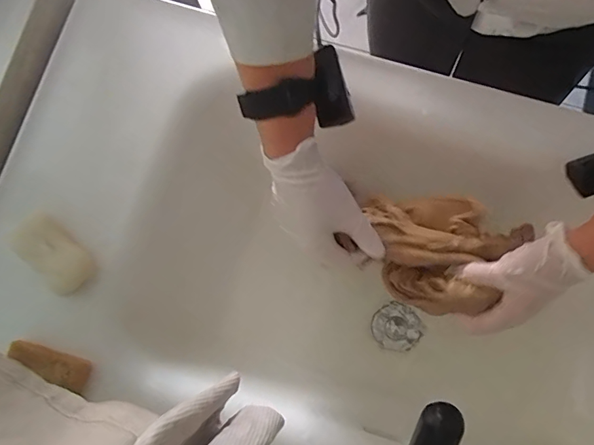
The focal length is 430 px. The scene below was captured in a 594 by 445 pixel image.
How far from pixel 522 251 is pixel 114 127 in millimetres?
426

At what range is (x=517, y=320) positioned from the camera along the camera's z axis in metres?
0.38

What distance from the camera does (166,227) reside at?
18.97 inches

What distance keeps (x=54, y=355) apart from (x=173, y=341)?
0.11m

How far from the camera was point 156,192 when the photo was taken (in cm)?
47.0

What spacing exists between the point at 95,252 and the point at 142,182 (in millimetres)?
85

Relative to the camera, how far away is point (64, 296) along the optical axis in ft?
1.40

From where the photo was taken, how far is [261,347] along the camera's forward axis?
52.7 centimetres

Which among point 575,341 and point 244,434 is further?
point 575,341

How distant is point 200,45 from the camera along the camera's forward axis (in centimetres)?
47.8

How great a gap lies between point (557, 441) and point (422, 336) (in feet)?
0.57

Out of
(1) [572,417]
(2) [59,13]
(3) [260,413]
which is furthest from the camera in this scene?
(2) [59,13]

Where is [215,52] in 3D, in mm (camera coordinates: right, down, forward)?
(-88, -184, 475)

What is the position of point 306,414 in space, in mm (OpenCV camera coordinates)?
(10, 190, 429)

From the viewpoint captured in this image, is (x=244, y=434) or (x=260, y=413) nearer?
(x=244, y=434)

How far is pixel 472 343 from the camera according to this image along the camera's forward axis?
0.51 m

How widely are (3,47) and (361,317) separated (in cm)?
50.6

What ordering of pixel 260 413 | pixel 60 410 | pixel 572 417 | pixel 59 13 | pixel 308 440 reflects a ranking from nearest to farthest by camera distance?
1. pixel 60 410
2. pixel 260 413
3. pixel 308 440
4. pixel 572 417
5. pixel 59 13

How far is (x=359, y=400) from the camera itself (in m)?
0.51

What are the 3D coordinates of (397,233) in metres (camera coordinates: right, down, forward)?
(0.099, 0.011, 0.420)

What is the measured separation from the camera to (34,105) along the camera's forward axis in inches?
18.42

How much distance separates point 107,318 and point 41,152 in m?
0.19
